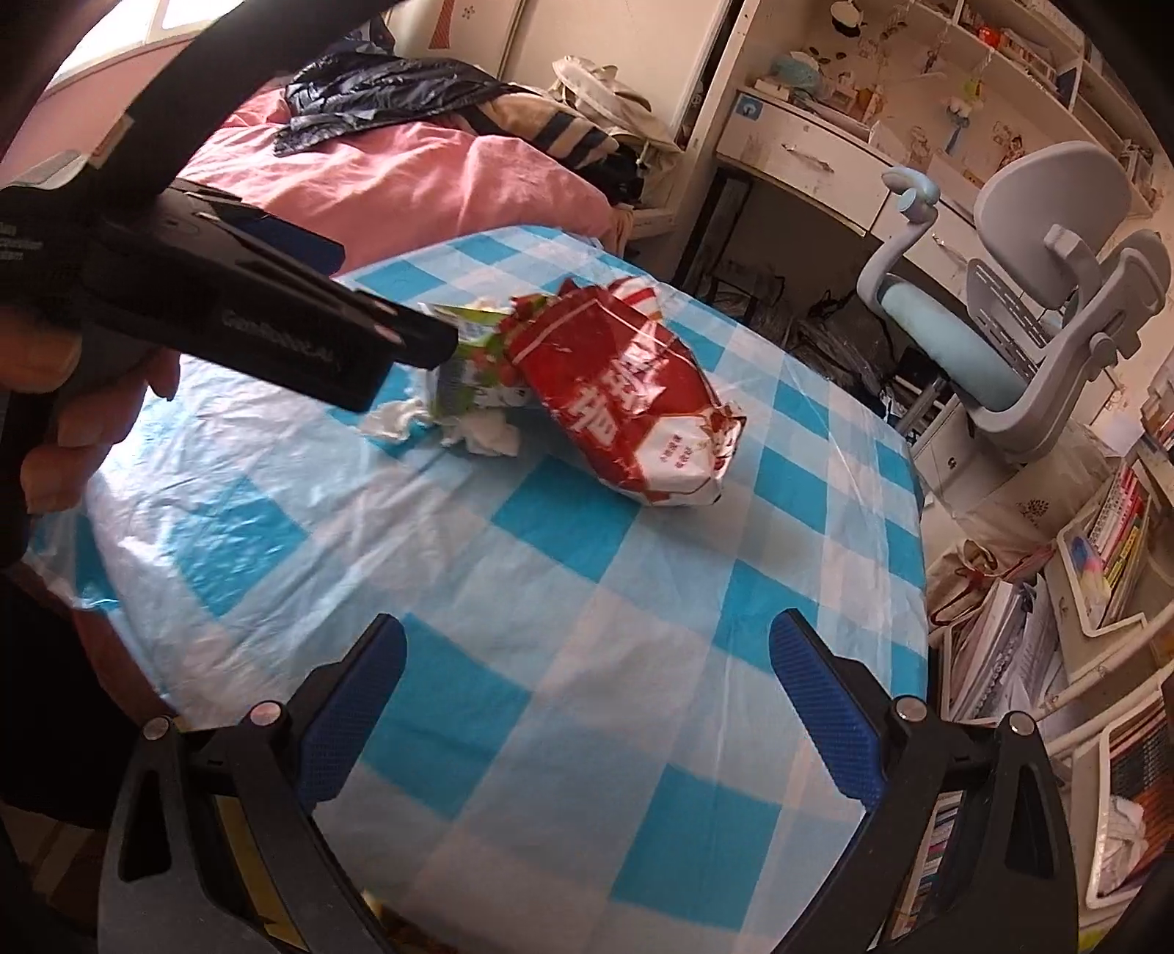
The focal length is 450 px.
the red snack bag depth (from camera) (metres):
0.206
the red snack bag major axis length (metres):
0.119
